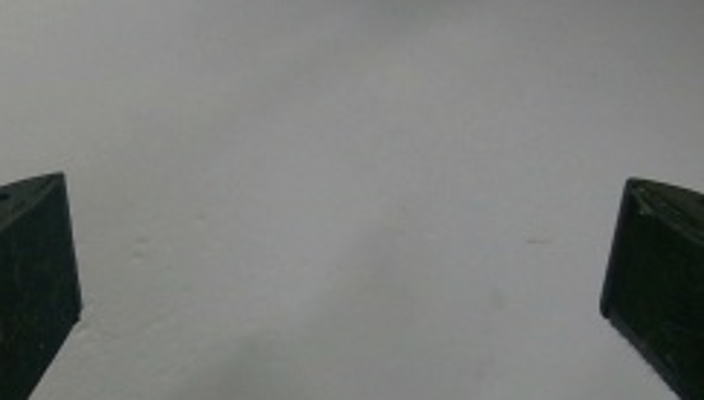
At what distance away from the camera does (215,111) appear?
19.0cm

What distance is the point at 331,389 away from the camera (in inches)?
5.77

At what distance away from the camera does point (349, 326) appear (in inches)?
6.18

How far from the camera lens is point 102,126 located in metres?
0.179

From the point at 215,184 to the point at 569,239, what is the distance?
102mm

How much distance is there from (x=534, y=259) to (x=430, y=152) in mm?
44

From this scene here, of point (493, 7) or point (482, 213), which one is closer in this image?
point (482, 213)

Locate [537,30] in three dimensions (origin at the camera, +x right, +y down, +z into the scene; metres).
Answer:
(0.068, -0.062, 0.239)

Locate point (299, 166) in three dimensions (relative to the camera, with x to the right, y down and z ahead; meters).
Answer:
(-0.015, -0.010, 0.183)

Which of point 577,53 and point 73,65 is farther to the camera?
point 577,53

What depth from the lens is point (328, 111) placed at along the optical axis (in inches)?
7.78

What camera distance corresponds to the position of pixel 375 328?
0.518 ft

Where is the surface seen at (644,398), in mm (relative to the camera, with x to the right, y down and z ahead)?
(72, 50, 160)

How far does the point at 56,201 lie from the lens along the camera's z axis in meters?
0.091

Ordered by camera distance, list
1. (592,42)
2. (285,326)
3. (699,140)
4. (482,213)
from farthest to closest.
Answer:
(592,42), (699,140), (482,213), (285,326)

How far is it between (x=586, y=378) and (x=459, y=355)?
33 mm

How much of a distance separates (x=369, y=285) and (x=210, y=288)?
0.135 feet

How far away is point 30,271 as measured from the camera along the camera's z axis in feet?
0.272

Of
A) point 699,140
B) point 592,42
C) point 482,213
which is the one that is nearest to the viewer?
point 482,213

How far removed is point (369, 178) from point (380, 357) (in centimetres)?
5.5

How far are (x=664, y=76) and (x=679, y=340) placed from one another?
0.177 m

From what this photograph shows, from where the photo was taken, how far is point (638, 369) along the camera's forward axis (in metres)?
0.165

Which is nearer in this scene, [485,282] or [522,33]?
[485,282]
